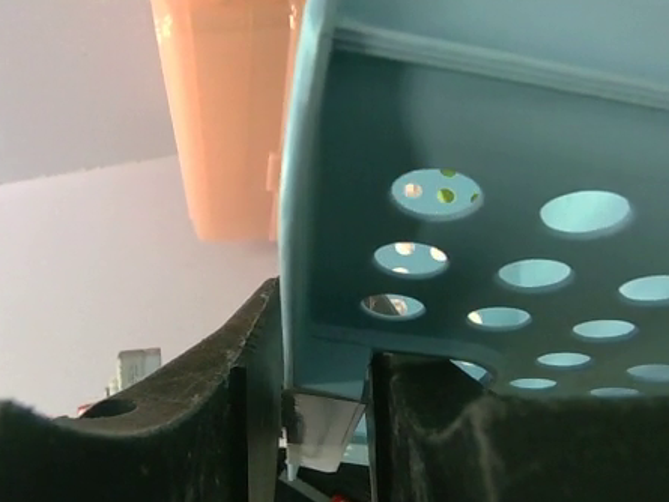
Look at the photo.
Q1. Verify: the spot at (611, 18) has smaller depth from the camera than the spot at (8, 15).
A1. yes

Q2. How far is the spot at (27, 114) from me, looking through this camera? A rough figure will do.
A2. 0.76 meters

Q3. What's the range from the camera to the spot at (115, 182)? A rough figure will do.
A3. 0.86 meters

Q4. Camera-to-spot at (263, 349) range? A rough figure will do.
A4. 0.11 meters

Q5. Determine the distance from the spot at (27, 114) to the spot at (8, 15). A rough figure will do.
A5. 0.16 meters

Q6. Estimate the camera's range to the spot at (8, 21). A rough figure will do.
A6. 0.63 meters

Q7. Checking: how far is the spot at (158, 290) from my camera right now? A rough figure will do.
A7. 0.79 meters

